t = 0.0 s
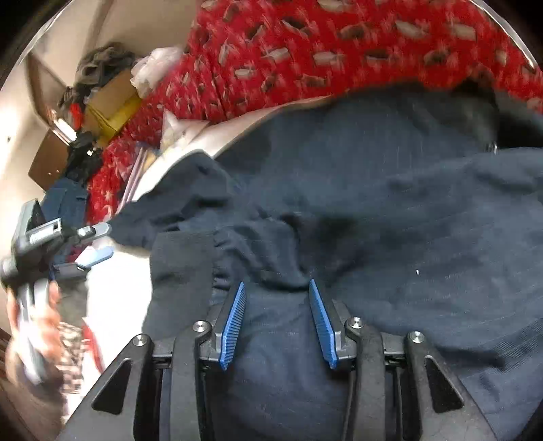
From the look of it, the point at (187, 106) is 16.6 in from the camera.
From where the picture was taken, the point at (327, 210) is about 5.4 in away.
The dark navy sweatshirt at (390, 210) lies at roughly 4.6 in from the camera.
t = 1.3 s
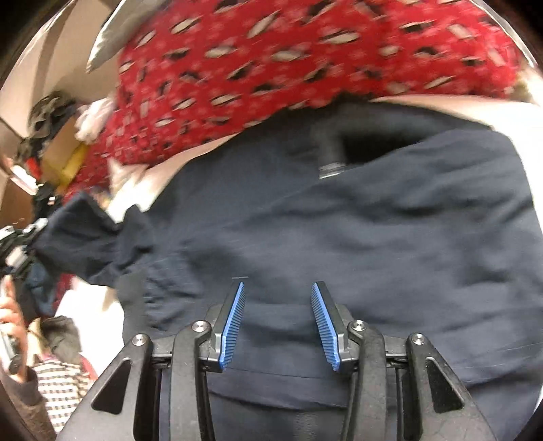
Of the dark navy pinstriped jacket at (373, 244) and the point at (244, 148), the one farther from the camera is the point at (244, 148).
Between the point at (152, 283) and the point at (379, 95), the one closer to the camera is the point at (152, 283).
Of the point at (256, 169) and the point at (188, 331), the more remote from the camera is the point at (256, 169).
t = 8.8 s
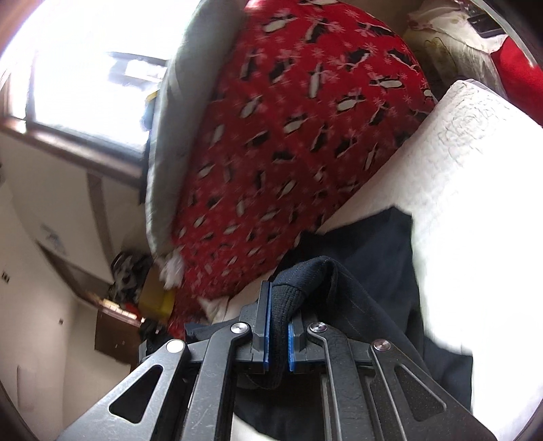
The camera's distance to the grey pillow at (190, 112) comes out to 11.3 in.
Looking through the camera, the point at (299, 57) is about 8.8 in away.
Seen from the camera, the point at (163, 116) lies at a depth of 10.8 in.
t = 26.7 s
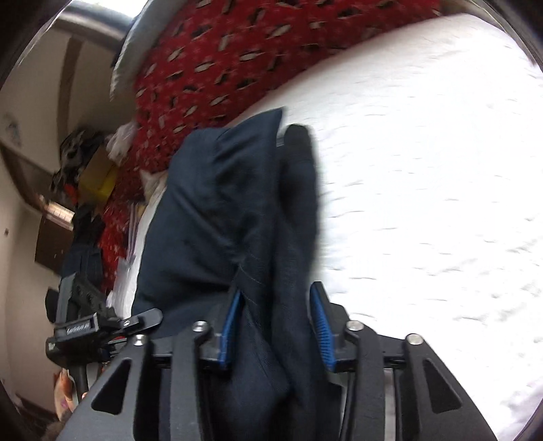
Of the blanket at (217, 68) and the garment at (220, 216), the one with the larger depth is the blanket.
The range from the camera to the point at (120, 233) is 30.8 in.
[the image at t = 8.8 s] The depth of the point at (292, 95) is 10.6 in.
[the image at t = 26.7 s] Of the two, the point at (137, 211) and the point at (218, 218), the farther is the point at (137, 211).
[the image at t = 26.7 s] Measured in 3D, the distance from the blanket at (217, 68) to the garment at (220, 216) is 14.6 in.
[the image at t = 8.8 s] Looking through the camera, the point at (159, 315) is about 37.2 in away.
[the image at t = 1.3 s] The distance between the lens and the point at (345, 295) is 4.6 in.
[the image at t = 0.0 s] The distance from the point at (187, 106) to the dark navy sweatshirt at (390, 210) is 20.4 in.
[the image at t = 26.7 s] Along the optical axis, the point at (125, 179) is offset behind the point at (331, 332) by 25.1 in.
